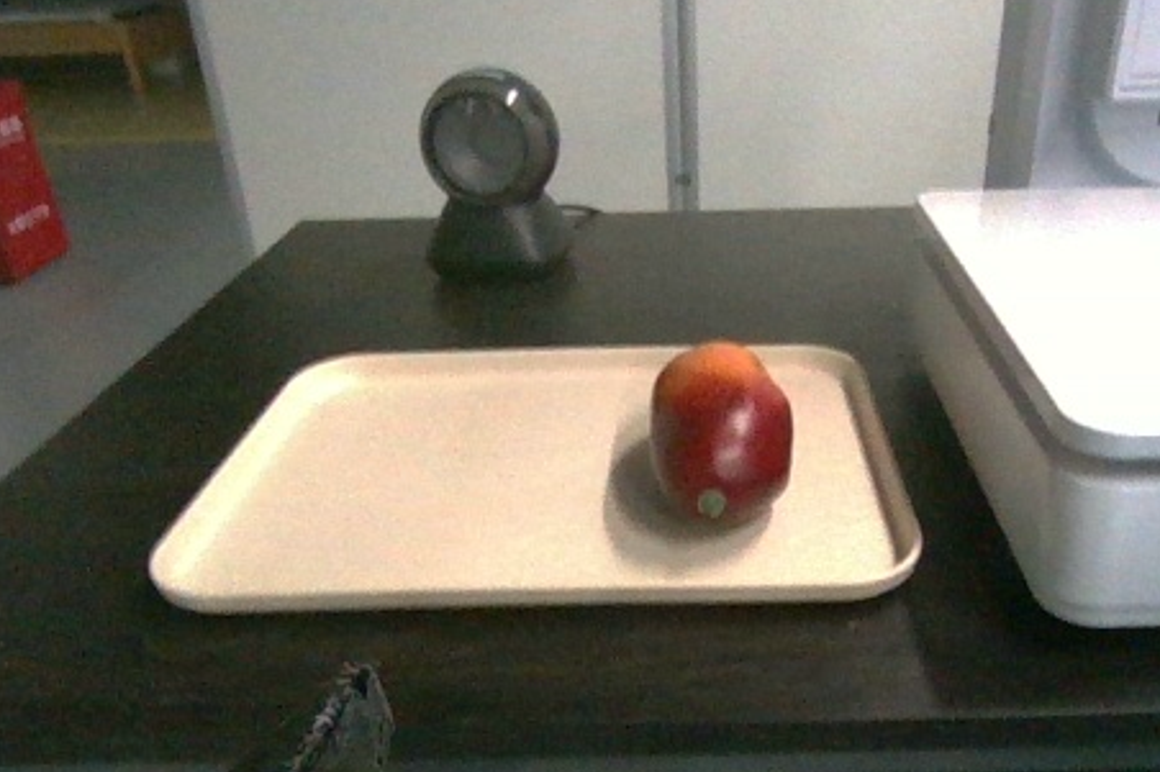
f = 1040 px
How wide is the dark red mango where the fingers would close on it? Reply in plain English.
About 0.057 m across.

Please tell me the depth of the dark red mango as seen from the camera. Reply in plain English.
Approximately 0.406 m.

